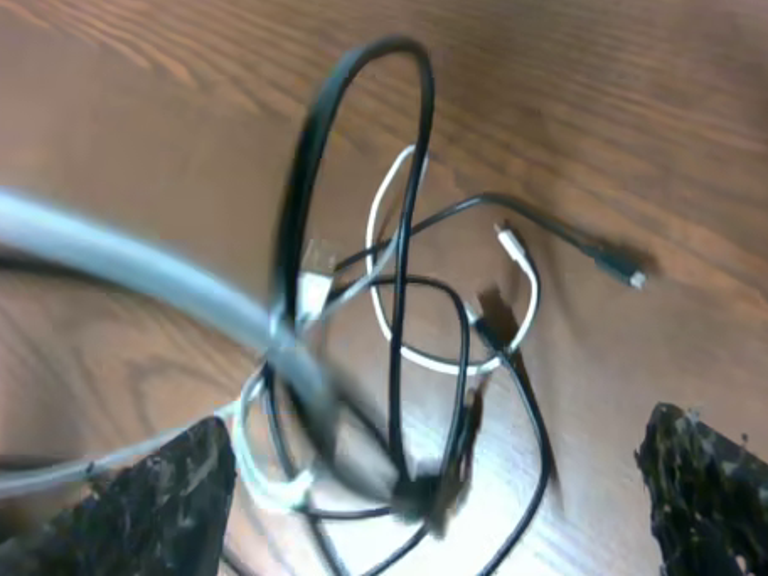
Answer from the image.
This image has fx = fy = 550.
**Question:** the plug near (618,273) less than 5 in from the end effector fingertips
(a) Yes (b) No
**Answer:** b

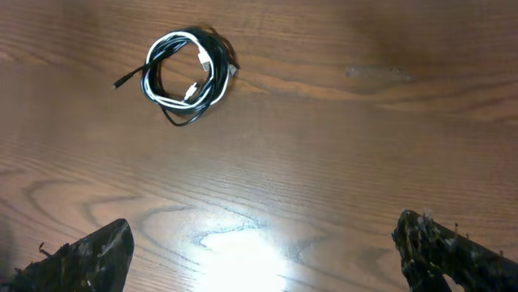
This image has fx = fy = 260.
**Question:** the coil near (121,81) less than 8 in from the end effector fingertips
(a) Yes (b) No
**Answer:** b

